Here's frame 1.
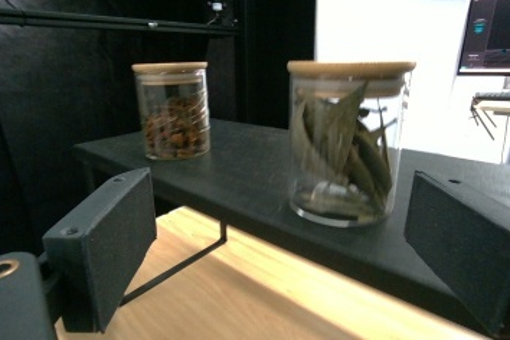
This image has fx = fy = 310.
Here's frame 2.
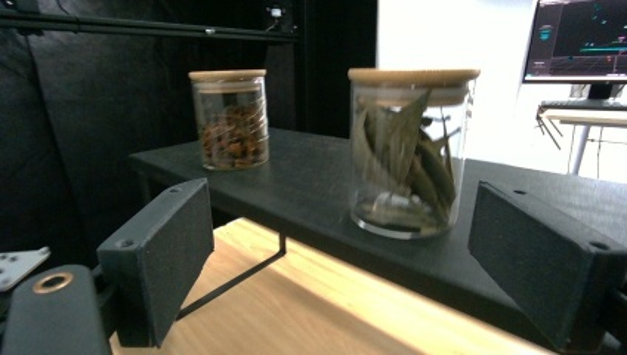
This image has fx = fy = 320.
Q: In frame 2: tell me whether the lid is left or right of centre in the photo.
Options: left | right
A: left
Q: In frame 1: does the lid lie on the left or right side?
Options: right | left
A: left
